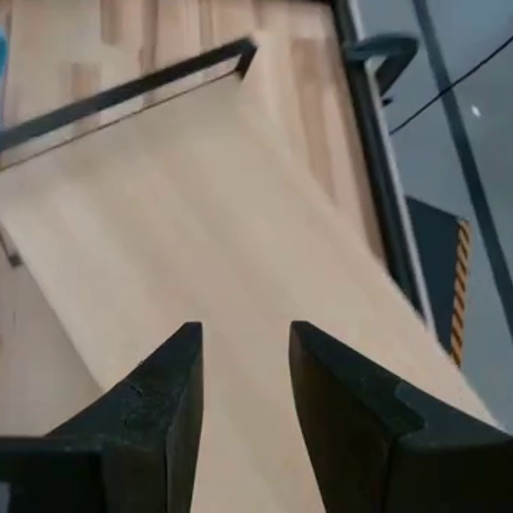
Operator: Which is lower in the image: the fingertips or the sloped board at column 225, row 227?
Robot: In the image, the fingertips appear lower than the sloped board at column 225, row 227.
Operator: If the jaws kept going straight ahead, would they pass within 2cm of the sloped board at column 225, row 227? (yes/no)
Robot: No.
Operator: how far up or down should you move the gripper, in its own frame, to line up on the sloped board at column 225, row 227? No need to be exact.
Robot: The gripper should go 3cm down.
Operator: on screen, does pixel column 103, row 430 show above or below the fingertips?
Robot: Pixel column 103, row 430 appears below the fingertips in the image.
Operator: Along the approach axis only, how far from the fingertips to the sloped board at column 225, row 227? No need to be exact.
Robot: Estimated 19cm.
